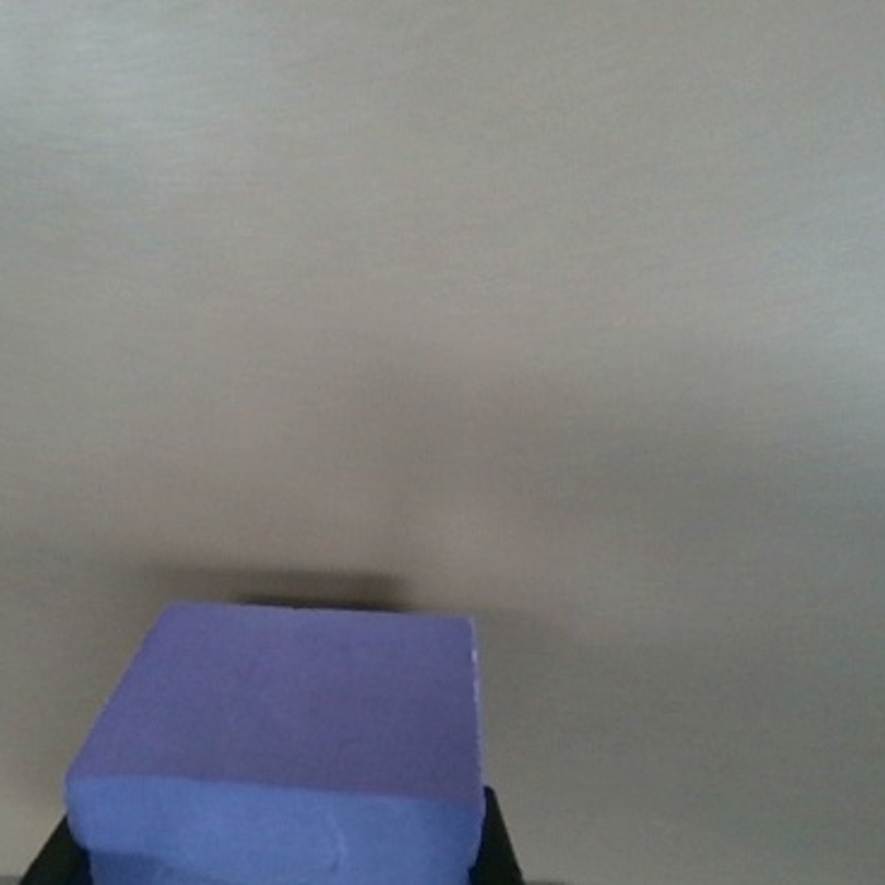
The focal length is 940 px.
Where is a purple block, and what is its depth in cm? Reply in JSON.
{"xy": [275, 785], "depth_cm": 12.8}
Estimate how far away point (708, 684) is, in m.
0.200
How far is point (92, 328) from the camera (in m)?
0.188
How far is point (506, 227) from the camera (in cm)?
17.7
